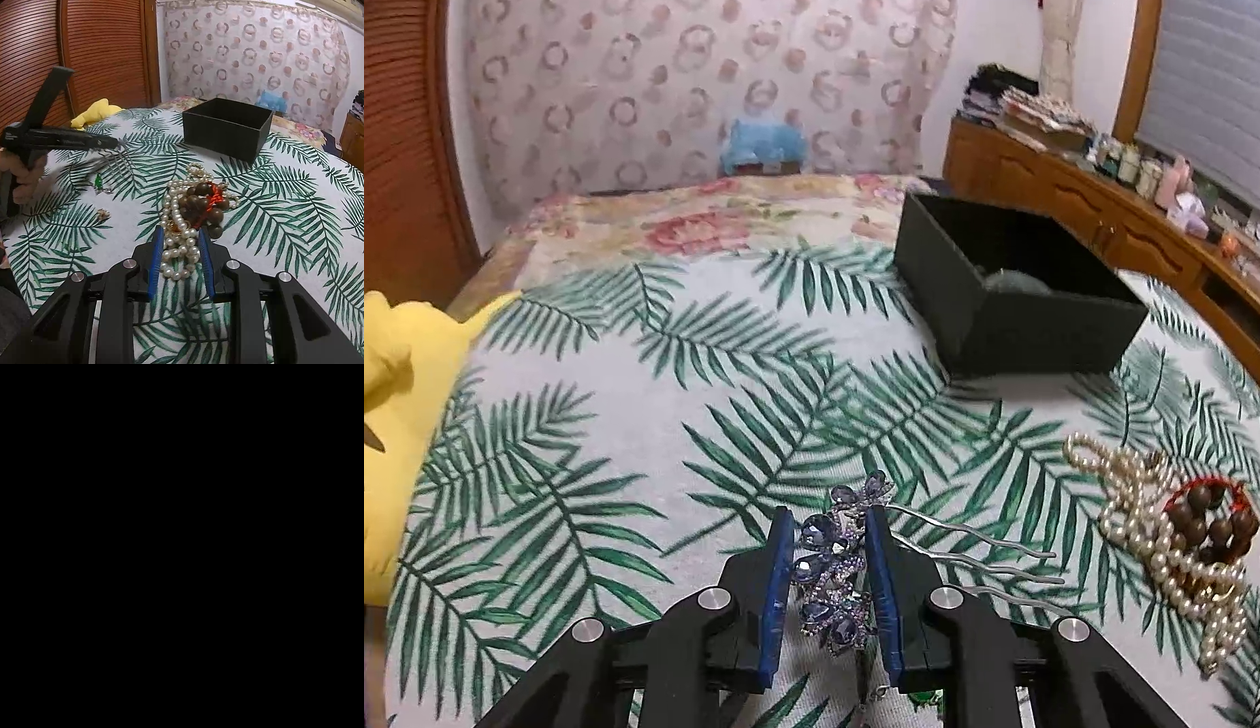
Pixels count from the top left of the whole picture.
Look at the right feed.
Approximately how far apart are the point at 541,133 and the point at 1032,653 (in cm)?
222.5

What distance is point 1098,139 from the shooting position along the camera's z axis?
1.378 m

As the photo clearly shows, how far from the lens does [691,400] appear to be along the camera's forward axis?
0.632ft

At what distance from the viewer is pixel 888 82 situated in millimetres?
1701

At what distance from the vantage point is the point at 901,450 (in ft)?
0.583

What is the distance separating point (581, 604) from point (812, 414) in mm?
128

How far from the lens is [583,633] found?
0.059m

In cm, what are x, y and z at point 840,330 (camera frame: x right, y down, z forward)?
(1.6, -1.9, 23.8)

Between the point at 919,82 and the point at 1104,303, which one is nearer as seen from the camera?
the point at 1104,303

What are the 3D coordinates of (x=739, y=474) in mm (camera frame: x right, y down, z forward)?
(-30, 44, 164)

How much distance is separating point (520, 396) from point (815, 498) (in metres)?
0.167

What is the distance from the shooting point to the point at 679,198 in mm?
1179

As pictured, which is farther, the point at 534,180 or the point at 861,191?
the point at 534,180

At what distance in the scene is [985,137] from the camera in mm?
1707

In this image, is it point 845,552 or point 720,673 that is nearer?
point 720,673

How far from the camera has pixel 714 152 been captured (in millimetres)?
1793

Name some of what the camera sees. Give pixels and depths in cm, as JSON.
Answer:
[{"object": "box", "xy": [1015, 306], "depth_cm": 18.3}, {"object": "metal hairpin", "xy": [838, 565], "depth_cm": 12.2}, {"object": "bed", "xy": [613, 388], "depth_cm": 19.6}]

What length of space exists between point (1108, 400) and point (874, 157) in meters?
2.058
